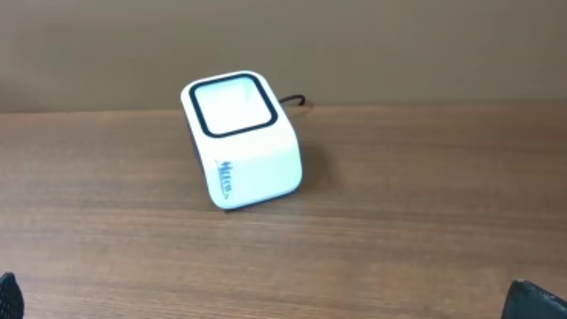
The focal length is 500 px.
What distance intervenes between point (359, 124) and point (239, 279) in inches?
10.43

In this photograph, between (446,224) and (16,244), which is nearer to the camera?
(446,224)

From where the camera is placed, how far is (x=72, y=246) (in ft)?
1.408

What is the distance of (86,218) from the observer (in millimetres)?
465

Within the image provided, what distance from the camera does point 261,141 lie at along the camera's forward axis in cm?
44.1

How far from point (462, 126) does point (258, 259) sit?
0.288 m

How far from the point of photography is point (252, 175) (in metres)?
0.443

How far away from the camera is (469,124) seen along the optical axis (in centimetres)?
54.7

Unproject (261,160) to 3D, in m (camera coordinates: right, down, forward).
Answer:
(-0.020, 0.000, 0.439)

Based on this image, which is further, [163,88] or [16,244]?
[163,88]

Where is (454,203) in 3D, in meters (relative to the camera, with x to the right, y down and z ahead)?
(0.144, 0.036, 0.430)

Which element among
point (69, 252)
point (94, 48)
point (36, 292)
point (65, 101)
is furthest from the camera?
point (65, 101)

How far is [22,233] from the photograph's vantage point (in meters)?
0.453

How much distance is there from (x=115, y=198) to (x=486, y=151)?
36.9cm

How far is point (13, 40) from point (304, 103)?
41.5 centimetres

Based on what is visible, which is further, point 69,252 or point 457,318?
point 69,252

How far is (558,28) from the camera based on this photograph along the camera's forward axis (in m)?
0.540

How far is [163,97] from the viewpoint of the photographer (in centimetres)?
67.1

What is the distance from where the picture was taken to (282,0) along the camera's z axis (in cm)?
57.3

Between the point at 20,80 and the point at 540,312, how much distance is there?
758 millimetres

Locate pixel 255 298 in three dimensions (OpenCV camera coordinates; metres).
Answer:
(-0.020, 0.097, 0.358)

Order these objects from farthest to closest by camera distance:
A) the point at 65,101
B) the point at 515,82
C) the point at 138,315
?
the point at 65,101, the point at 515,82, the point at 138,315

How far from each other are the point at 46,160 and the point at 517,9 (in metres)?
0.561
